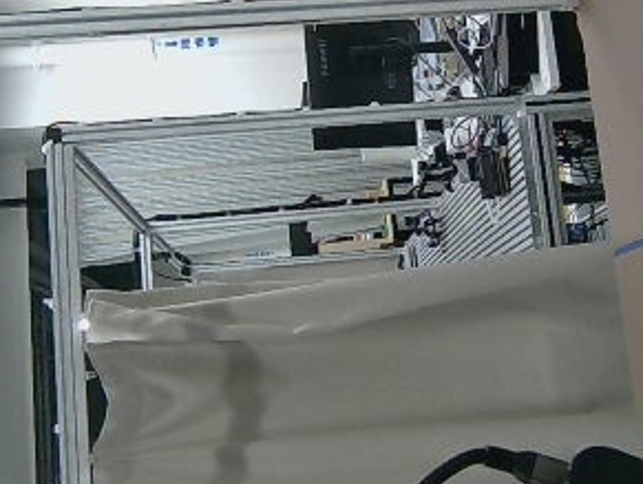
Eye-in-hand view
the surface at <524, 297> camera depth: 197cm
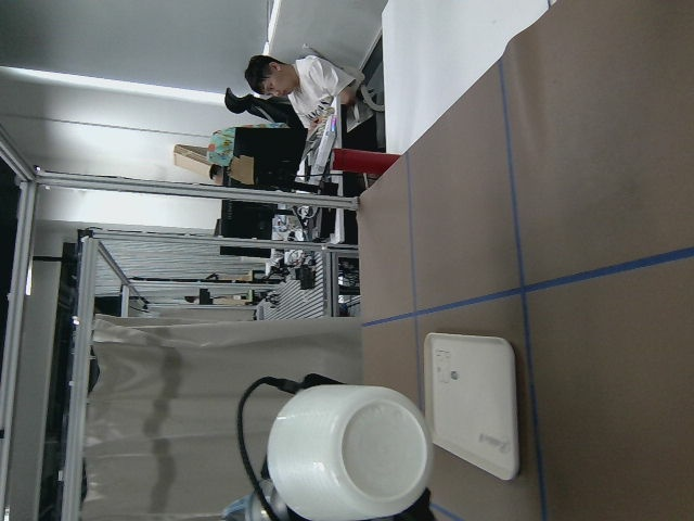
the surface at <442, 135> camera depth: 105cm
